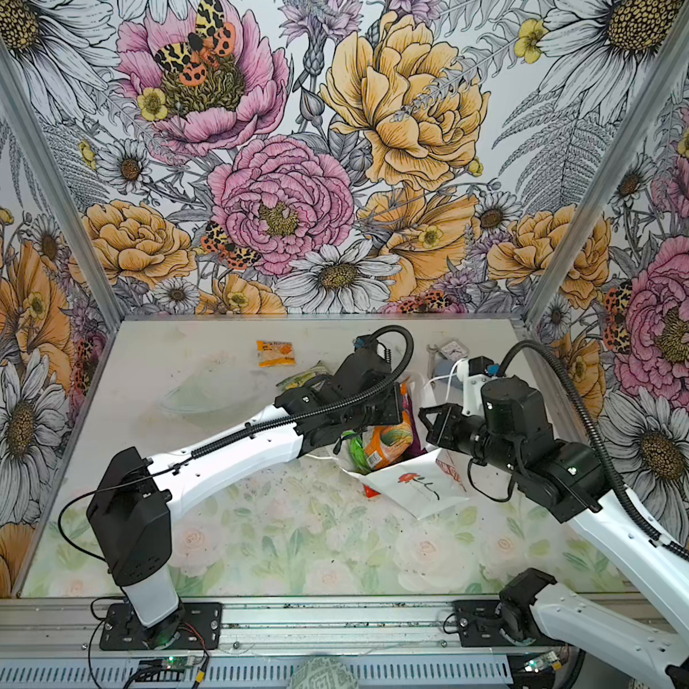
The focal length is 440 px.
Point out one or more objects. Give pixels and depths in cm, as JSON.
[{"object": "aluminium rail frame", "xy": [403, 642], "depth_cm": 74.8}, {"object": "small orange cracker packet", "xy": [270, 352], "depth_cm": 112.2}]
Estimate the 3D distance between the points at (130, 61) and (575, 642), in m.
1.166
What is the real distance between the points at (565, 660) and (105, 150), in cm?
127.2
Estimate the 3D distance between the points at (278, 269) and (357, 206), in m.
0.262
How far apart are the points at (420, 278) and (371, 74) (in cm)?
51.2
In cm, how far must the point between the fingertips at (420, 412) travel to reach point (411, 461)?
10.0
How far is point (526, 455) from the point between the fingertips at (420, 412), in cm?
22.6
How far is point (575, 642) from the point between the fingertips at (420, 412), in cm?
37.1
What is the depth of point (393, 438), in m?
0.721
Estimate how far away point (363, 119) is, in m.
0.873
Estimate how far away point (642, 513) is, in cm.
46.2
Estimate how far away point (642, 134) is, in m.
0.864
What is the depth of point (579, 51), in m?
0.789
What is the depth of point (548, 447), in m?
0.543
